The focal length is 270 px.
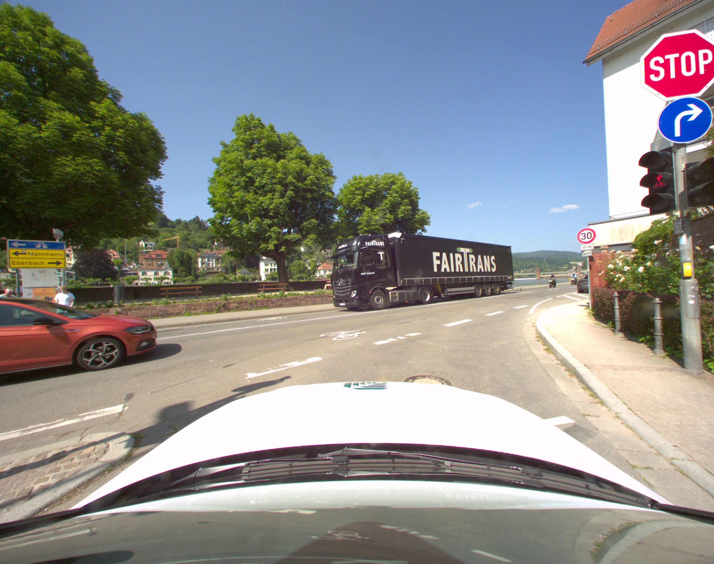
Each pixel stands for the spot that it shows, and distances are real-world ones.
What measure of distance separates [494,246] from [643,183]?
18.3 m

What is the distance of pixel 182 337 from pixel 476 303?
532 inches

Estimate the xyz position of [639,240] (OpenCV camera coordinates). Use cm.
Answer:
(882, -126, 850)

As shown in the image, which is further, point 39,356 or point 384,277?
point 384,277

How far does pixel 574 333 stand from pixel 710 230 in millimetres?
3209

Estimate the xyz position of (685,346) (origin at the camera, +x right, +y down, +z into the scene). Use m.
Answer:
(4.36, 0.88, 3.61)

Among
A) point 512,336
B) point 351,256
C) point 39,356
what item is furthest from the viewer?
point 351,256

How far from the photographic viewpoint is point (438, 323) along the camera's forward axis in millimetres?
8786

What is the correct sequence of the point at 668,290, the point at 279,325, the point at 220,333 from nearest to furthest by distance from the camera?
1. the point at 668,290
2. the point at 220,333
3. the point at 279,325

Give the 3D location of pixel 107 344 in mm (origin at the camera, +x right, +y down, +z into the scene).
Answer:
(-5013, 1254, 5268)

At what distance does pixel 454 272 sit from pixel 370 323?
10240mm

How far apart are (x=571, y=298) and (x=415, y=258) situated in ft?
30.8

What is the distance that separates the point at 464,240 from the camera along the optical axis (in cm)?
1844

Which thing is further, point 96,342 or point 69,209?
point 69,209

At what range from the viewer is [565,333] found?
20.1ft

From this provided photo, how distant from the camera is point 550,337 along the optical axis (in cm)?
581

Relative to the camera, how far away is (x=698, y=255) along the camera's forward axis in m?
5.79

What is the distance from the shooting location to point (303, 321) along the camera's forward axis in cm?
999

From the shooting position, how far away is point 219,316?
12.9 metres

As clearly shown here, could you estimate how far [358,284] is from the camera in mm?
13087

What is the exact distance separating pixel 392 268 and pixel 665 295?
10.2m

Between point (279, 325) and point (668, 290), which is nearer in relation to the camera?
point (668, 290)

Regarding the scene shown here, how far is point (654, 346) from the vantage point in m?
4.63
